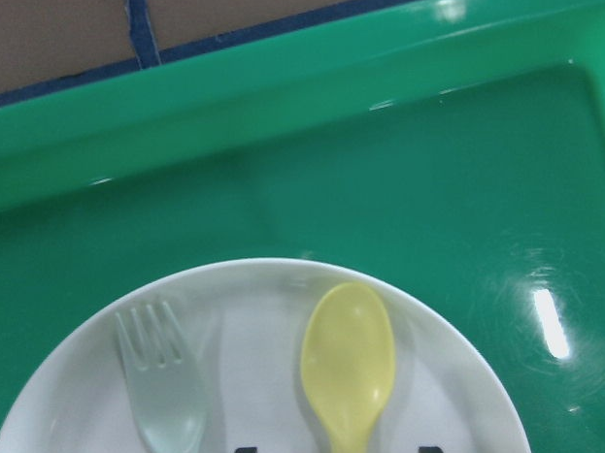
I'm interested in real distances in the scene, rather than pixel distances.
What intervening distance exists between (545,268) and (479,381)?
0.05 m

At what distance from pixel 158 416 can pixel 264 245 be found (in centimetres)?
7.2

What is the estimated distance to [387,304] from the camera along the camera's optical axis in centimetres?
16.1

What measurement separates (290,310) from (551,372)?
105mm

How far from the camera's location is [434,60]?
0.537ft

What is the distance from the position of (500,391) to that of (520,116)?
102mm

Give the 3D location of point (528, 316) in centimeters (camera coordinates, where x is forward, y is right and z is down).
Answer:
(17.5, 8.8, 3.5)

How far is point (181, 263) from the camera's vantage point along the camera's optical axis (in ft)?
0.55

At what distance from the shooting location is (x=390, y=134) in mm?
171

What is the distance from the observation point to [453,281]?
0.17 m

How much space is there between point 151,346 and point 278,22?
0.13 metres

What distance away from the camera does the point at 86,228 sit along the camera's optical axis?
0.546 feet

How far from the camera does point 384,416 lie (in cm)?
16.5

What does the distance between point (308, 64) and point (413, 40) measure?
0.03 meters

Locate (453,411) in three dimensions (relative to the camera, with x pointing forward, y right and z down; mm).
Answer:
(165, 55, 68)

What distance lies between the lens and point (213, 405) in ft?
0.54

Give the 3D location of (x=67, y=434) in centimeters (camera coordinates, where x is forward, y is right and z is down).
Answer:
(16.1, -8.4, 7.4)

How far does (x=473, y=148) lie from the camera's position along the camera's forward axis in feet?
0.57
